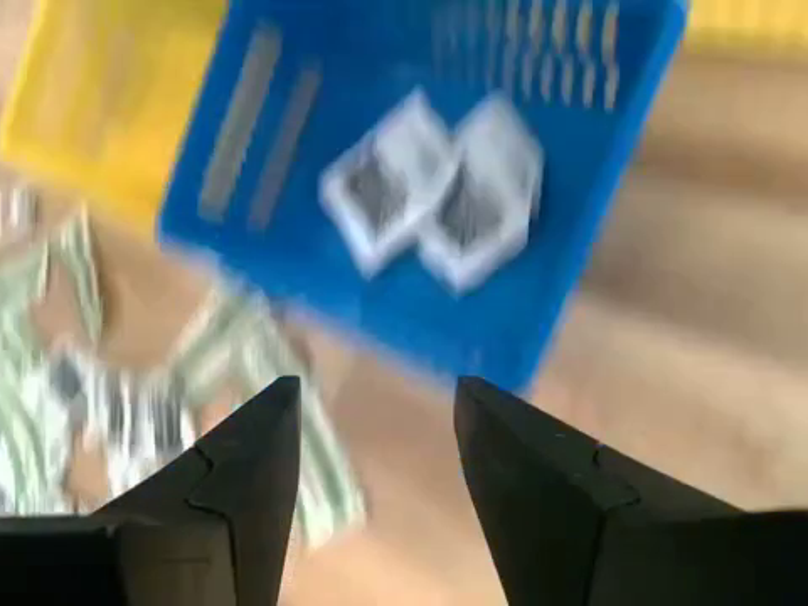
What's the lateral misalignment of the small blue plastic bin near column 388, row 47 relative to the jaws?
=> Right by 1.0 cm
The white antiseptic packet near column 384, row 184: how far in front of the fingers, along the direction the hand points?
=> 12.7 cm
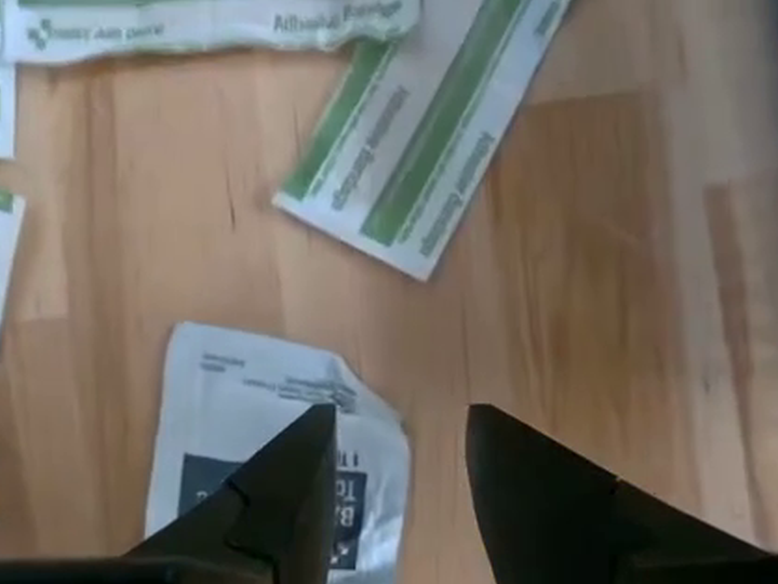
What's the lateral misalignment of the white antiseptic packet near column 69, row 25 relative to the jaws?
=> Left by 7.1 cm
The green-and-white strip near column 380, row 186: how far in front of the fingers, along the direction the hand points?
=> 3.1 cm
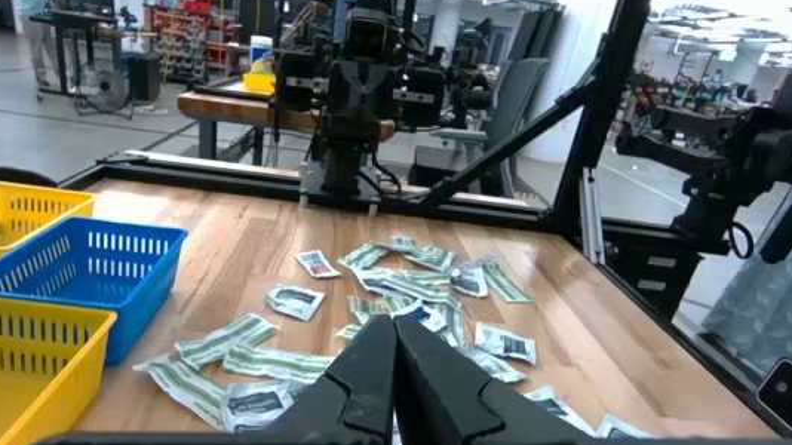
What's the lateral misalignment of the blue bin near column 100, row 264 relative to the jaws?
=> Left by 24.8 cm
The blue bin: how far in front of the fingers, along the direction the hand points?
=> 33.0 cm
